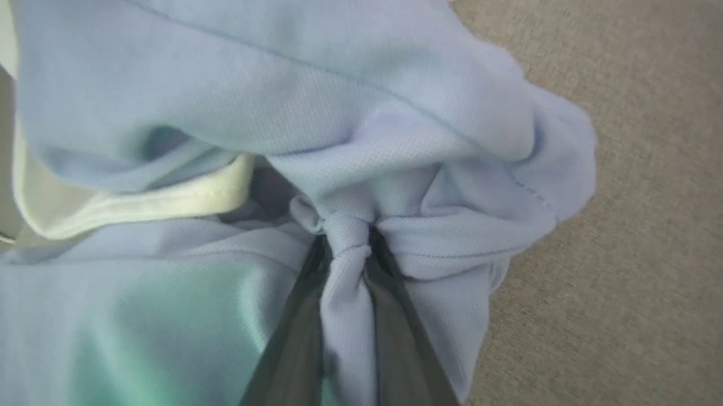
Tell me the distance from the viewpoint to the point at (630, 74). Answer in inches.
The depth is 5.9 inches.
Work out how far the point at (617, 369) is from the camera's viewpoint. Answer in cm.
11.3 centimetres from the camera.
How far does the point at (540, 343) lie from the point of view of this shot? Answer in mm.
117 millimetres, roughly.
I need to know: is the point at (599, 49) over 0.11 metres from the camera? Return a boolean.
true
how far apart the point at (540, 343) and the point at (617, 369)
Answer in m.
0.035 metres or so.
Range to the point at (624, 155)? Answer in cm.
It's 13.6 centimetres away.
